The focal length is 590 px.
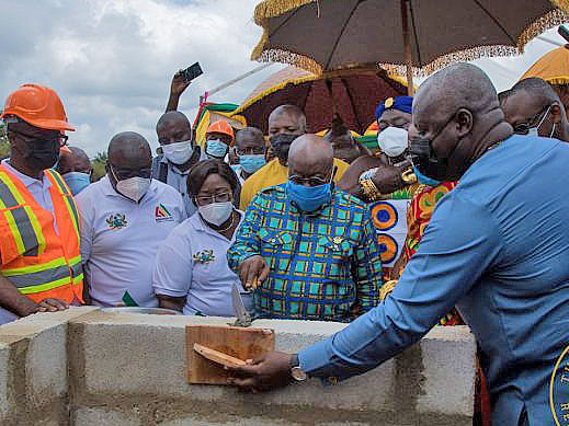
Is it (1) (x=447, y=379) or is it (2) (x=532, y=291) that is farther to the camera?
(1) (x=447, y=379)

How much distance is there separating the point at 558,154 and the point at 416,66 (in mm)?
4323

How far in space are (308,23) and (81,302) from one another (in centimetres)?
330

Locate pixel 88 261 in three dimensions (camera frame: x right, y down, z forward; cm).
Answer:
(-124, 30, 380)

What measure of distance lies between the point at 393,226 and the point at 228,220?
3.67 feet

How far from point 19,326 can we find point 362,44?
4.36 meters

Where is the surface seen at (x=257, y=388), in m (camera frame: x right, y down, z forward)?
(-0.10, 0.64, 2.18)

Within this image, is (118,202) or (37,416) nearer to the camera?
(37,416)

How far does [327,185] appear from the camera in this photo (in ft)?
10.1

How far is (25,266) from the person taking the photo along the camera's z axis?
2.84 meters

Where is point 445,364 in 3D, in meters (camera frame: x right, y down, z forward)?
(0.57, 0.54, 2.09)

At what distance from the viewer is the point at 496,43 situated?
535 cm

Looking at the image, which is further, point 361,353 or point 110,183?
point 110,183

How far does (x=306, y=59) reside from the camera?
5.66m

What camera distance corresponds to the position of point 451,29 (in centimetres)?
553

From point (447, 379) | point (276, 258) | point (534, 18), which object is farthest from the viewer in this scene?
point (534, 18)

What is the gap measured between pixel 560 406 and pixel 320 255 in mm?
1427

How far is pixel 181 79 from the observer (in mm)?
5762

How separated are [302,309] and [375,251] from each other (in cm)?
50

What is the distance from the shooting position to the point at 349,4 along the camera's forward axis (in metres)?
5.36

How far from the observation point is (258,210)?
10.2ft

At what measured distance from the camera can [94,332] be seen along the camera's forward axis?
237cm

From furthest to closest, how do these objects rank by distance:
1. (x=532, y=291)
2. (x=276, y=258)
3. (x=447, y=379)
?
1. (x=276, y=258)
2. (x=447, y=379)
3. (x=532, y=291)
